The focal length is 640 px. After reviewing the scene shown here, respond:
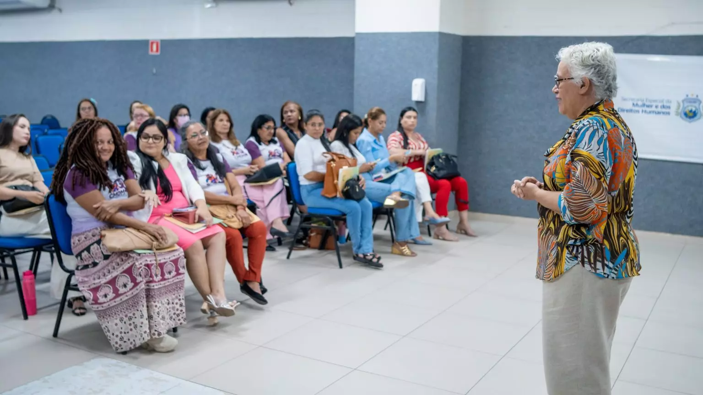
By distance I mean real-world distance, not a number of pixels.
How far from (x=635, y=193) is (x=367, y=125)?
276 cm

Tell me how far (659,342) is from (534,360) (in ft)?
2.73

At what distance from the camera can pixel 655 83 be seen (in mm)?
6113

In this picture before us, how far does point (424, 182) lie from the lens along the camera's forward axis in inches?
231

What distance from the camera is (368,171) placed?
546cm

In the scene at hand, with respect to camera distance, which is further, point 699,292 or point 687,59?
point 687,59

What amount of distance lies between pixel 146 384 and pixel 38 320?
3.98ft

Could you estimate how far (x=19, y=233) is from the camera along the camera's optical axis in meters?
3.85

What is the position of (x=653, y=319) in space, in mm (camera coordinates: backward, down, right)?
(-3947, 752, 1864)

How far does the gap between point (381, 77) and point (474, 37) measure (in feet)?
3.74

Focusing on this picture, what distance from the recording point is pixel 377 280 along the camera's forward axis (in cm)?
468

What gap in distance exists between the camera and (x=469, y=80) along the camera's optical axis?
7004mm

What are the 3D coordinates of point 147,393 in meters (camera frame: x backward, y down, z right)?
(-2.79, 0.86, -0.89)

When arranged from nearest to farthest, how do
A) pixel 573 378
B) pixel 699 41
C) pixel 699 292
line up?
pixel 573 378 < pixel 699 292 < pixel 699 41

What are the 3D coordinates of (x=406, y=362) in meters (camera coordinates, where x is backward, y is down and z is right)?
(-3.20, 0.83, 0.28)

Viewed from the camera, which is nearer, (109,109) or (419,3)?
(419,3)

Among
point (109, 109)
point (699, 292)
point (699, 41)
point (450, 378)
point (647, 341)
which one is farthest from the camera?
point (109, 109)

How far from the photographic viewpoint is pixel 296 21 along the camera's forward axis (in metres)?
8.18

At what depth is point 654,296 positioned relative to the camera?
14.5 feet

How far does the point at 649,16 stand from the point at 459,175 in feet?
7.65

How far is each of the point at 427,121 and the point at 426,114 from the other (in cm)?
8

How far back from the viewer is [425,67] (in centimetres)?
648
